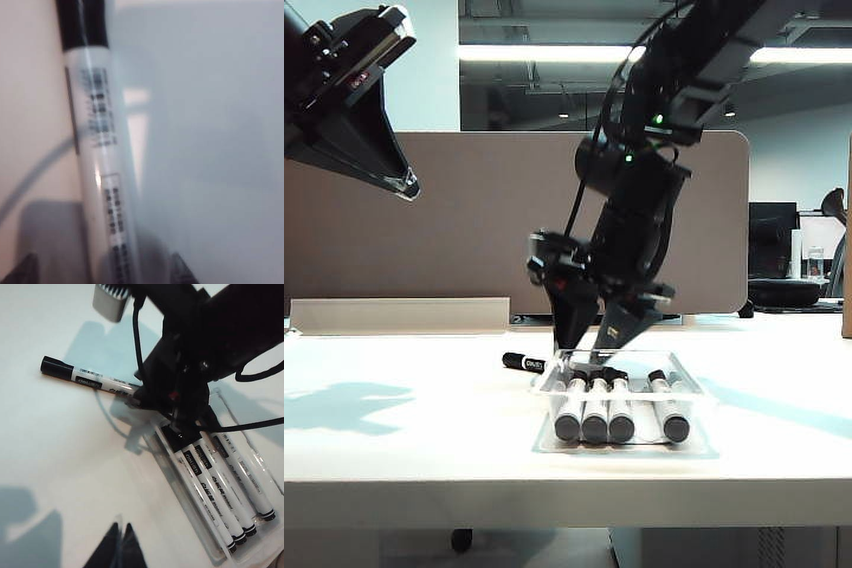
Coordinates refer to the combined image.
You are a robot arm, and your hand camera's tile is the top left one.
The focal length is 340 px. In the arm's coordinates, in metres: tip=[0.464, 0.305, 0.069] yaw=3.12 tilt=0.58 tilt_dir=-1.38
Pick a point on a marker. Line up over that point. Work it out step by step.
Marker: at (94, 137)
Spot straight below the gripper: (105, 252)
Error right in the image ≈ -0.004 m
Error up in the image ≈ 0.033 m
Image right, in the arm's axes = (cos(yaw), sin(yaw)) = (cos(3.12), sin(3.12)) = (-1.000, 0.022)
Image up, in the arm's axes = (-sin(yaw), cos(yaw)) = (-0.022, -1.000)
Move = error right × image right + error up × image up = -0.004 × (-1.000, 0.022) + 0.033 × (-0.022, -1.000) = (0.003, -0.033) m
New position = tip + move = (0.464, 0.305) + (0.003, -0.033) = (0.467, 0.272) m
Length of the move = √(0.003² + (-0.033)²) = 0.033 m
Lined up before the move (within 0.02 m)? 0.033 ≥ 0.02, so no
